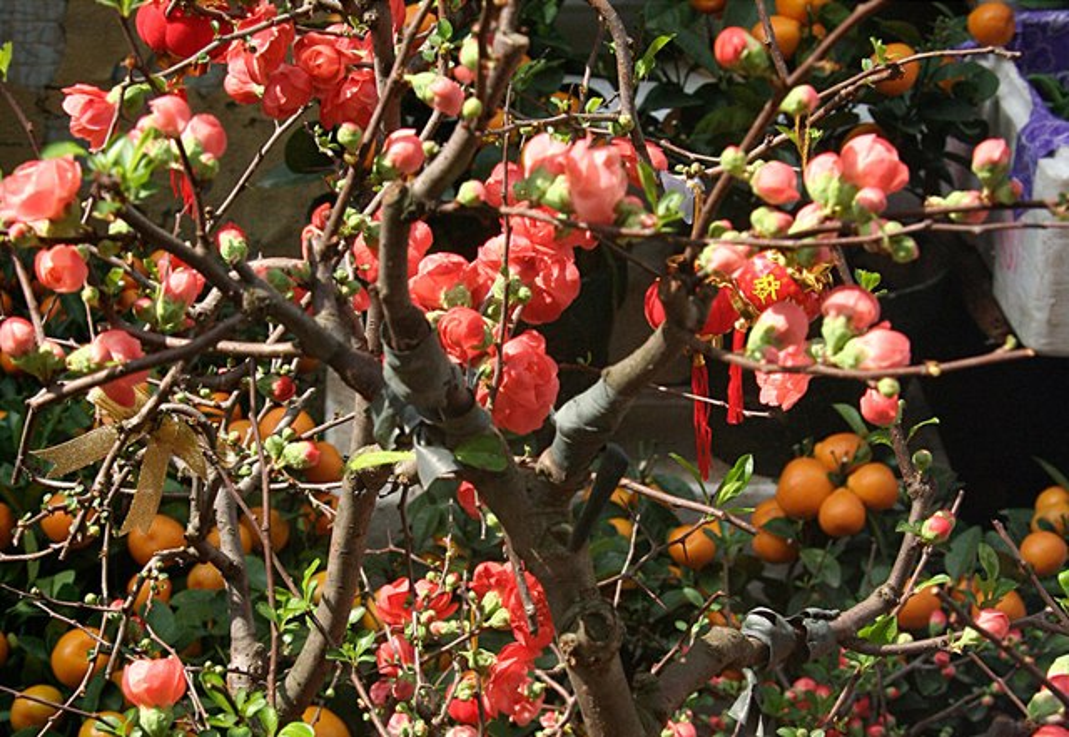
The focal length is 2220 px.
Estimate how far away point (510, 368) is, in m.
1.291
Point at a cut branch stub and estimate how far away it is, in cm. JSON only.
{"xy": [590, 634], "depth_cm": 123.1}
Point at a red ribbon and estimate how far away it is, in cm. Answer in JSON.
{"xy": [702, 416], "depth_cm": 136.4}
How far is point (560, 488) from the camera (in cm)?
124.1
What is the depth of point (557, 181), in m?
1.079
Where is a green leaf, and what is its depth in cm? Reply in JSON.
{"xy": [378, 460], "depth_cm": 121.7}
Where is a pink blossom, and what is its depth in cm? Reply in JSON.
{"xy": [535, 274], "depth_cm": 133.4}
